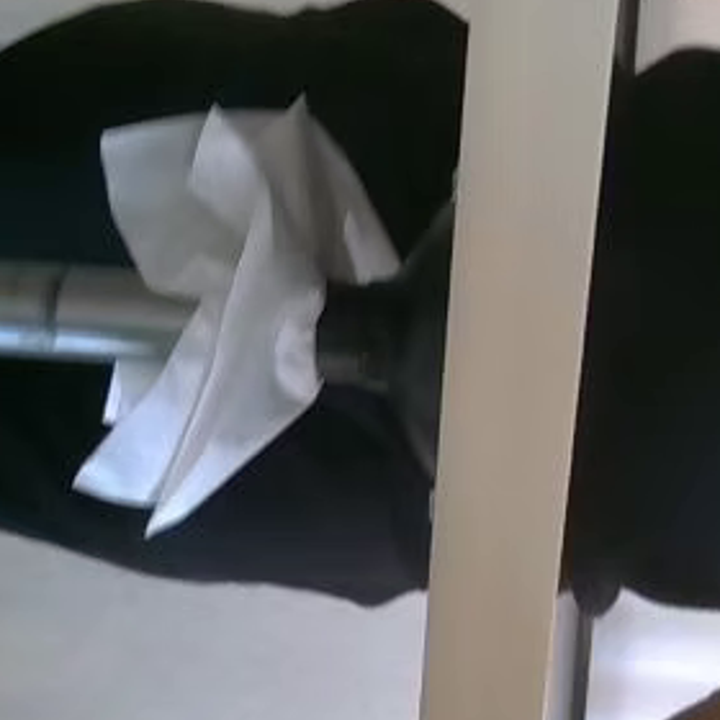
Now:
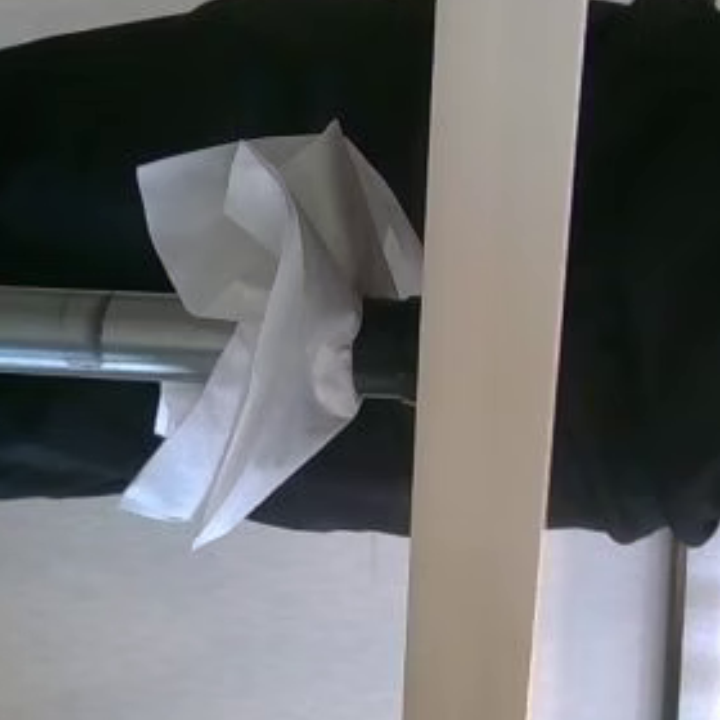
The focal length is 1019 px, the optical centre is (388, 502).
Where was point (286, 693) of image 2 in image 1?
[200, 703]
